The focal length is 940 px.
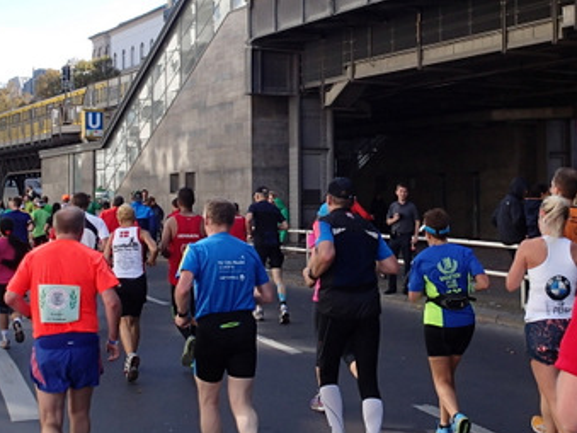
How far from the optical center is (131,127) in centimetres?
3679

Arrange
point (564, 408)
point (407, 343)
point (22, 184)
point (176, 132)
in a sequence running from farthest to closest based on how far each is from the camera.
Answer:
point (22, 184) > point (176, 132) > point (407, 343) > point (564, 408)

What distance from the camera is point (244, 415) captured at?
575 cm

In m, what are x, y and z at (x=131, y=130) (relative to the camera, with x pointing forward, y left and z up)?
(36.76, 6.14, 3.38)

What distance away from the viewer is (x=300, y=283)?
1975 cm

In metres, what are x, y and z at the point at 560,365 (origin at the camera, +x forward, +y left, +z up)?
(2.32, -0.67, -0.36)

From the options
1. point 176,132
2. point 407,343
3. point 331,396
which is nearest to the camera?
point 331,396

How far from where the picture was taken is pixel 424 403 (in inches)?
326

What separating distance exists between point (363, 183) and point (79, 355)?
3850 centimetres

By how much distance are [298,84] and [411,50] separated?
5.54 meters

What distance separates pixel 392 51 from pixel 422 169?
1748 centimetres

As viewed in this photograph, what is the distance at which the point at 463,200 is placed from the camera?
134 feet

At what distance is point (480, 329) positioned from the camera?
43.0ft

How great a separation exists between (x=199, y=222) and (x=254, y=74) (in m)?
19.2

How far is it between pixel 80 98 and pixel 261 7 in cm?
1829

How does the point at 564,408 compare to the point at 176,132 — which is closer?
the point at 564,408

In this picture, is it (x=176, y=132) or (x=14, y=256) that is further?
(x=176, y=132)

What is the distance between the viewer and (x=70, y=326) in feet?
18.7

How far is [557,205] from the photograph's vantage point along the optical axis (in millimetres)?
6324

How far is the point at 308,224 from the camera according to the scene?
29759 millimetres

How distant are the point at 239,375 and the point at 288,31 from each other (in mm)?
22537

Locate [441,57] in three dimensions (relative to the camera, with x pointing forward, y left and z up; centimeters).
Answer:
(2383, -390, 407)
